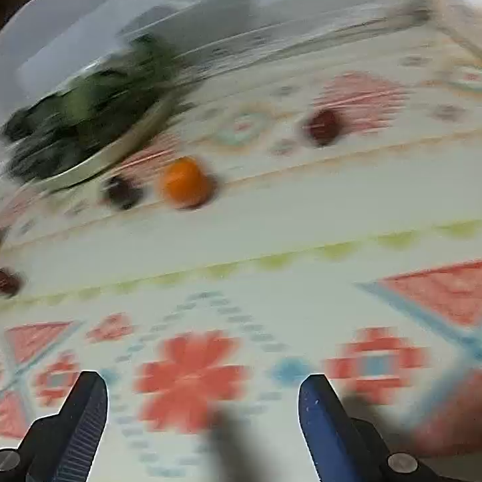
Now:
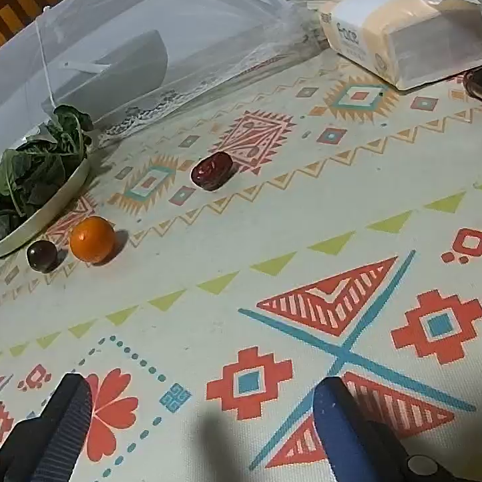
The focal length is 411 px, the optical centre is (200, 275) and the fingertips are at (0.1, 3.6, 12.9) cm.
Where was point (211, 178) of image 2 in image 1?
[322, 135]
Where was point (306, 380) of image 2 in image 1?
[439, 370]
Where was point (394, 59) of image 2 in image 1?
out of view
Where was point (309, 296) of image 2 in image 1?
[438, 281]
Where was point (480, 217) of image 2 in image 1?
out of view
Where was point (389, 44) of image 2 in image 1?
out of view
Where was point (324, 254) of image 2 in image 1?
[452, 238]
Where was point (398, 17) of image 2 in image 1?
out of view
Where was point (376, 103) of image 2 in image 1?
out of view
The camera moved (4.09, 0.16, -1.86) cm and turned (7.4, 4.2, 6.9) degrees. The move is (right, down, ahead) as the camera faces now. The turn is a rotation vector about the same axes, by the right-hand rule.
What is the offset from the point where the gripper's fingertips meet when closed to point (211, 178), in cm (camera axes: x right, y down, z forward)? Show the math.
In image 1: (322, 135)
Lens distortion: too large to triangulate
Estimated depth ≈ 26.6 cm
Right of the camera = (x - centre x) * depth / focal length = (211 - 200) * 26.6 / 411 = 0.7 cm
Down from the camera = (y - centre y) * depth / focal length = (178 - 275) * 26.6 / 411 = -6.3 cm
Offset = (right, down, depth) - fingertips = (0.7, -6.3, 26.6) - (0.1, 3.6, 12.9) = (0.6, -9.9, 13.7) cm
Between the fingers? no
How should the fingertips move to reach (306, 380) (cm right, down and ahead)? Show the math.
In image 1: (439, 370)
Lens distortion: too large to triangulate
Estimated depth ≈ 14.8 cm
Right of the camera ≈ 4.0 cm
Down from the camera ≈ 4.0 cm
Offset = (right, down, depth) - fingertips = (4.0, 4.0, 14.8) - (0.1, 3.6, 12.9) = (3.9, 0.4, 1.9) cm
Between the fingers? no
